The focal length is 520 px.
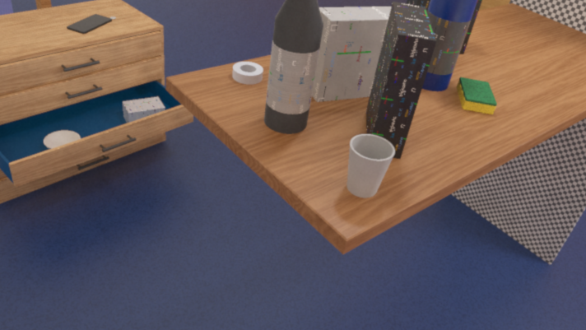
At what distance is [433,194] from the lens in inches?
31.59

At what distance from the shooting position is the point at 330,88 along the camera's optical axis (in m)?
0.971

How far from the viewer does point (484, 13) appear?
1.550m

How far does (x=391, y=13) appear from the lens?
839mm

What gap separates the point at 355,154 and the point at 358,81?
0.304 meters

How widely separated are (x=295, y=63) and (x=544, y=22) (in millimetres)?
1125

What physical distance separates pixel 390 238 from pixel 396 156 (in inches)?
42.36

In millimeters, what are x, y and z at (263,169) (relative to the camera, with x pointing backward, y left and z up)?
(-806, 45, -8)

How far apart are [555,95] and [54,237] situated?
1517mm

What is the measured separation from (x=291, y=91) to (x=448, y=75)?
41.0 cm

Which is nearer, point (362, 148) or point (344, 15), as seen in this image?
point (362, 148)

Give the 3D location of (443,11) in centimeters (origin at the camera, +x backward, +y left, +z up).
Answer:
(-98.5, -29.2, 29.9)

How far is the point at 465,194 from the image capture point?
207.9 centimetres

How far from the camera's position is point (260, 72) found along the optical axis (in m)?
1.004

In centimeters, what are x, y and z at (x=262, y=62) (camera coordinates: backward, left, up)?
(-108.1, 6.4, 21.4)

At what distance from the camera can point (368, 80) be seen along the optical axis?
0.996 metres

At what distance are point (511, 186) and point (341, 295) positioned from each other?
78.6cm

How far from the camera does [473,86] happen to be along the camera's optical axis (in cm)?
106.4

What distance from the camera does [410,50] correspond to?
746 mm
